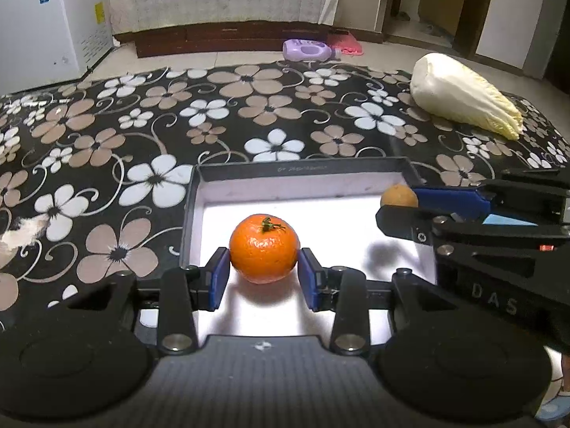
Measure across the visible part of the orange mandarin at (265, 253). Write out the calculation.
True span ≈ 3.8 cm
Edges: (260, 214), (269, 282)
Span in pixels = √((269 - 260)² + (282 - 214)²) = 69 px
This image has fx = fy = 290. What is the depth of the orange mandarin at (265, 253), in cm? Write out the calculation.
Distance from the camera = focal length × true span / span in pixels = 290 × 3.8 / 69 = 16.0 cm
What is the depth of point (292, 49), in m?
1.475
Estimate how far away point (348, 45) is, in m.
1.683
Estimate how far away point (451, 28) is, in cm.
222.5
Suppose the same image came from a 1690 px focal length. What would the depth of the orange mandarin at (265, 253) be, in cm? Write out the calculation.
Distance from the camera = focal length × true span / span in pixels = 1690 × 3.8 / 69 = 93.1 cm
